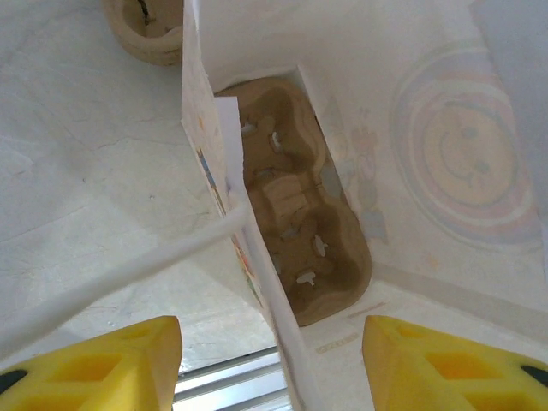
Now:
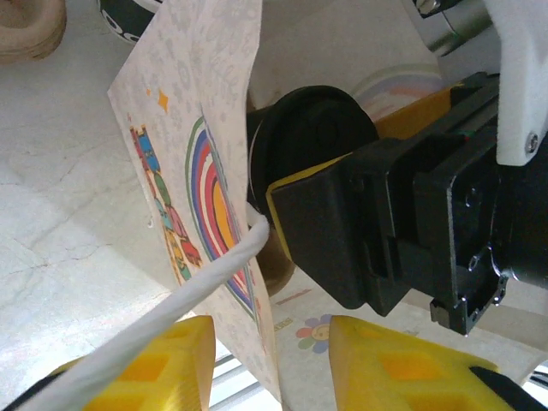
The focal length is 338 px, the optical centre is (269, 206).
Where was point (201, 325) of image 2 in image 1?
on the gripper
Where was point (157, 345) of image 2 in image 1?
on the gripper
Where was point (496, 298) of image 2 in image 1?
moved
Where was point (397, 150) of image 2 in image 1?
moved
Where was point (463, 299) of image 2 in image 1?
moved
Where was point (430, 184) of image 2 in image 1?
moved
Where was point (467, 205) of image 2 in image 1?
moved
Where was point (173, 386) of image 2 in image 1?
on the gripper
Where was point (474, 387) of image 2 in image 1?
on the gripper
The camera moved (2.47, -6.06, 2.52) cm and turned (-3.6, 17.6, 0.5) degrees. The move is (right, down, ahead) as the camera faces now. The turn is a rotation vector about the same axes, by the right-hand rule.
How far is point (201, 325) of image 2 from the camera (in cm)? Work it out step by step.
Match in image 1: it moves with the camera, so can't triangulate
Depth ≈ 8.2 cm
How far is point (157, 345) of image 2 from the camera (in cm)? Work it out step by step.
Match in image 1: it moves with the camera, so can't triangulate
Depth ≈ 7.3 cm
